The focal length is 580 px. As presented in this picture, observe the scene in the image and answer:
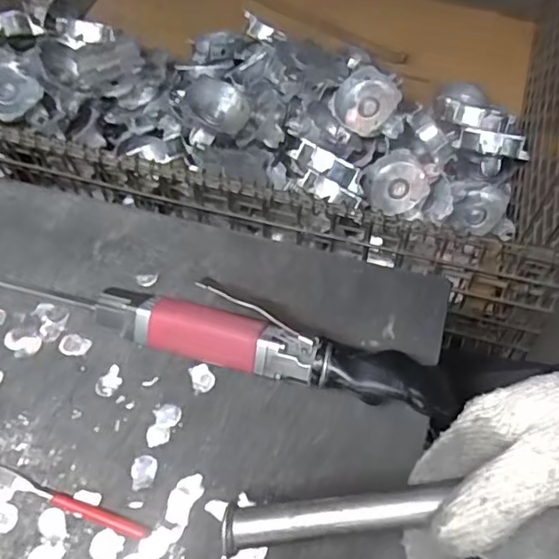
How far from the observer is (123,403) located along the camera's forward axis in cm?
38.7

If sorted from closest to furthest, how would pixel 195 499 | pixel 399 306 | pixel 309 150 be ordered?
pixel 195 499
pixel 399 306
pixel 309 150

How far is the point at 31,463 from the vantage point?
37.3cm

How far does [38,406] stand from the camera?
390 mm

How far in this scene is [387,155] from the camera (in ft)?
3.802

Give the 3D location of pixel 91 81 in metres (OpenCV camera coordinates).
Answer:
(-0.358, -0.385, 1.153)

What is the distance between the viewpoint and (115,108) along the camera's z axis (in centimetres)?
121.2

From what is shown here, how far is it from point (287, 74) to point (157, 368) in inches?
33.07

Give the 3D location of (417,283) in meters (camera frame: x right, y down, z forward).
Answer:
(0.100, 0.002, 0.408)

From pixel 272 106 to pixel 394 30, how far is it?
1.607 ft

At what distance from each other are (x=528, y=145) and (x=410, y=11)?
1.543 feet

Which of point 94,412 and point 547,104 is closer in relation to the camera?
point 94,412

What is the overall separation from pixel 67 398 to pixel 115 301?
0.224 ft

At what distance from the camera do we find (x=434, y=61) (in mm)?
1495

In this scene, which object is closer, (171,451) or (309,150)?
(171,451)

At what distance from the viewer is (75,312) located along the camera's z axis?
421mm

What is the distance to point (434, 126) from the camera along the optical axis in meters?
1.125

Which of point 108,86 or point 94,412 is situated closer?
point 94,412

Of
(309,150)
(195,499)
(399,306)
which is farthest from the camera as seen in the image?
(309,150)

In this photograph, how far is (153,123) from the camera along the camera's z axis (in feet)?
3.951

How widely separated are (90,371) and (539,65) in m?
1.258

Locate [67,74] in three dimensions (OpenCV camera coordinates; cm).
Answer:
(-43.2, -42.8, 124.3)

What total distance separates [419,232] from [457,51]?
35.55 inches
